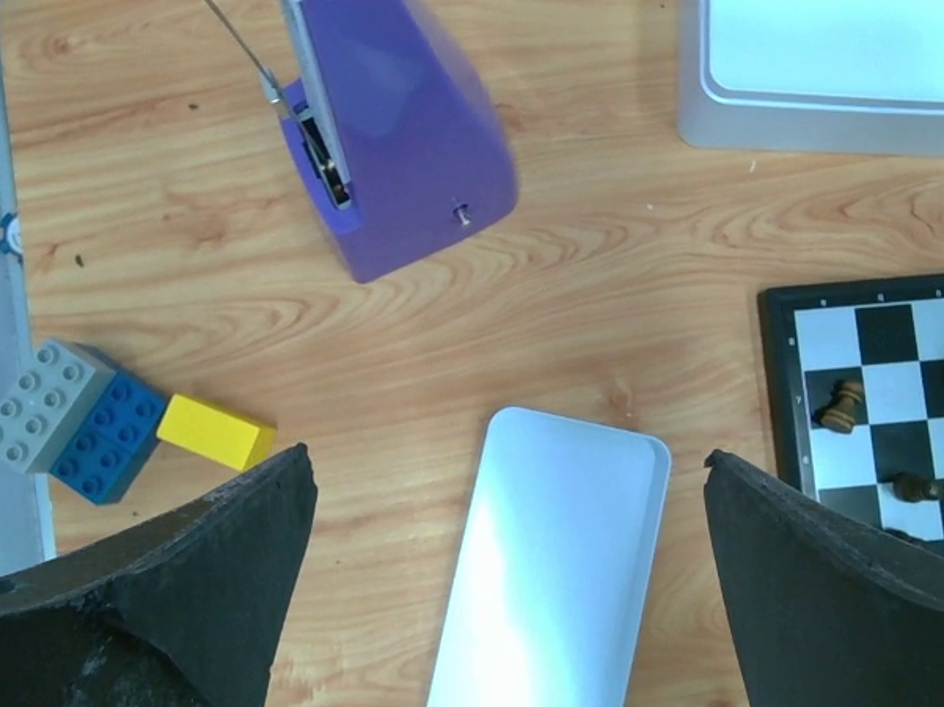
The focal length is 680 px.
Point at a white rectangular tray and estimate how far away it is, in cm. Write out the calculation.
Position in the image: (539, 640)
Endpoints: (456, 576), (640, 615)
Apparent span = sqrt((640 - 456)**2 + (615 - 576)**2) = 188 px
Physical span ~ 10.1 cm
Depth = focal length * physical span / apparent span = 680 * 10.1 / 188 = 36.5 cm
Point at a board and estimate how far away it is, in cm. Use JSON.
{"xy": [889, 333], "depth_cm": 36.5}
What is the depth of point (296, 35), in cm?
22.1
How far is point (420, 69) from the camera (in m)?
0.246
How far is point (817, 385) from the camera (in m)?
0.362
